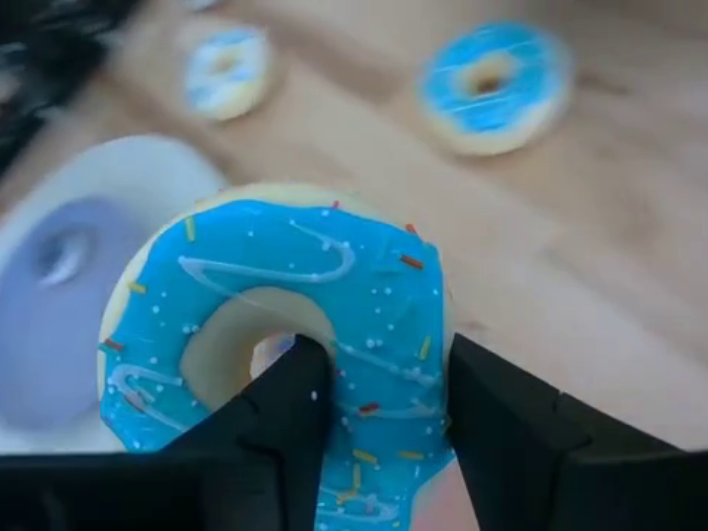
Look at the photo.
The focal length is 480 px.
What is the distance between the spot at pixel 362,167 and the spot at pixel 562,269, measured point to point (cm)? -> 14.4
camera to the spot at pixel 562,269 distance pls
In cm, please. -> 25.3
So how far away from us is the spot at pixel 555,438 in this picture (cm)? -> 6.2
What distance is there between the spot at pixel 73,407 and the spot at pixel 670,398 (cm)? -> 37.4
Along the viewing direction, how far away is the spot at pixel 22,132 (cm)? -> 52.4
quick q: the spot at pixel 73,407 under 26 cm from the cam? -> No
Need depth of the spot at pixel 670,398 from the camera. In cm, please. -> 21.6
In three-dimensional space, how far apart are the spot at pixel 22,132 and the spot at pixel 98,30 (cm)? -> 14.2
